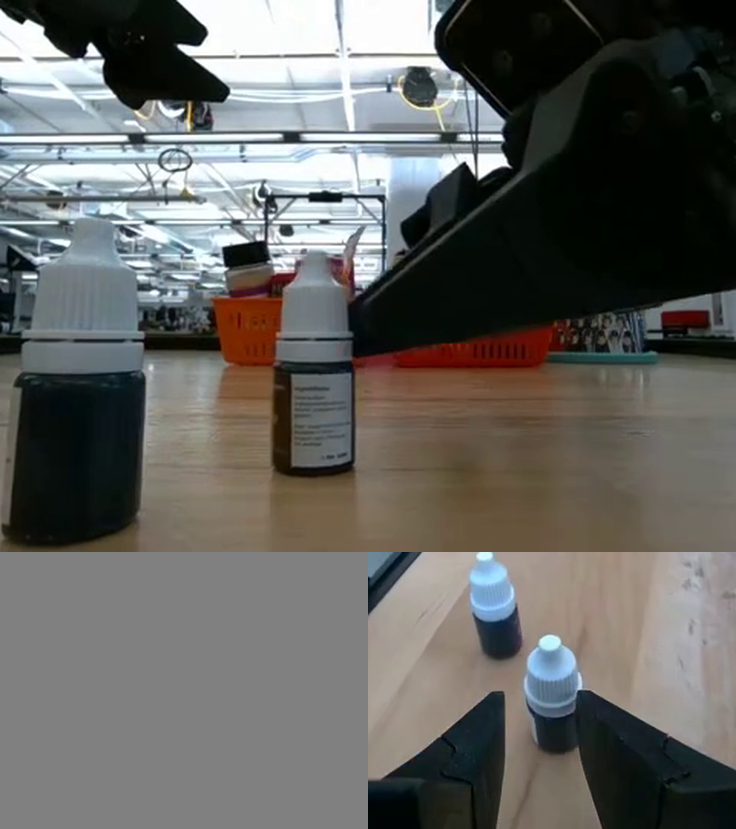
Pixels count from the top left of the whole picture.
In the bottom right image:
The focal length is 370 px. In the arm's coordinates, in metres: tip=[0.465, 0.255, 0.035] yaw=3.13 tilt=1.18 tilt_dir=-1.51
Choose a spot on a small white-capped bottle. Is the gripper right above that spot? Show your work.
Small white-capped bottle: at (553, 709)
Going straight down, the gripper lands at: (538, 704)
Offset right in the image ≈ 0.004 m
Offset up in the image ≈ -0.001 m
Image right, in the arm's axes = (cos(yaw), sin(yaw)) = (cos(3.13), sin(3.13)) = (-1.000, 0.012)
Image up, in the arm's axes = (-sin(yaw), cos(yaw)) = (-0.012, -1.000)
Move = offset right * image right + offset up * image up = 0.004 * (-1.000, 0.012) + (-0.001) * (-0.012, -1.000) = (-0.004, 0.001) m
Target = tip + move = (0.465, 0.255) + (-0.004, 0.001) = (0.461, 0.256) m
Distance to move = sqrt((-0.004)^2 + 0.001^2) = 0.004 m
Lined up (within 0.02 m)? 0.004 < 0.02, so yes
